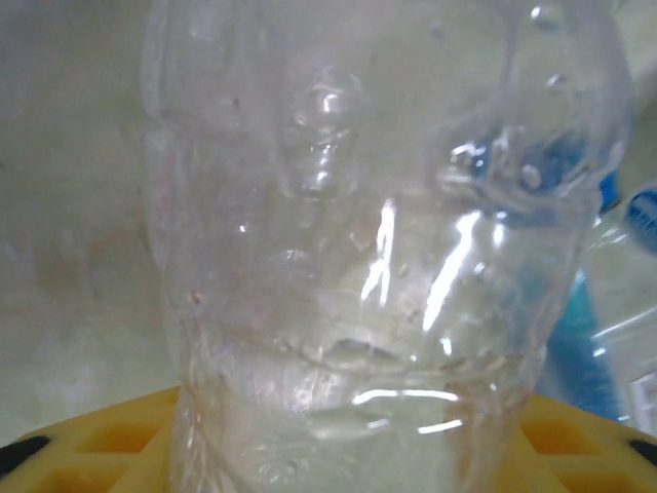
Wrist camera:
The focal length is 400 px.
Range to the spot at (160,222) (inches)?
Approximately 5.4in
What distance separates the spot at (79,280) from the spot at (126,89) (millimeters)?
Approximately 68mm
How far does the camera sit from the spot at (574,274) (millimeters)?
Approximately 159mm
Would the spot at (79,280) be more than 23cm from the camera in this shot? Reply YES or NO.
NO
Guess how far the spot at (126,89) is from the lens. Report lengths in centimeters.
Approximately 13.3cm
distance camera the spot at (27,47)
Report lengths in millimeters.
Approximately 127mm
